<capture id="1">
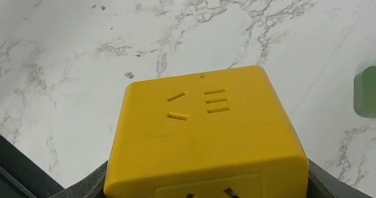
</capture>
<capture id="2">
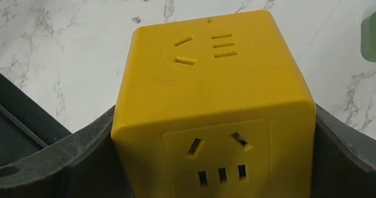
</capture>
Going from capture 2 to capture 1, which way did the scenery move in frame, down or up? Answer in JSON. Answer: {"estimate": "down"}
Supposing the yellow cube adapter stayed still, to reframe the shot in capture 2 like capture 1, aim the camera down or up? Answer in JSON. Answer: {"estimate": "up"}
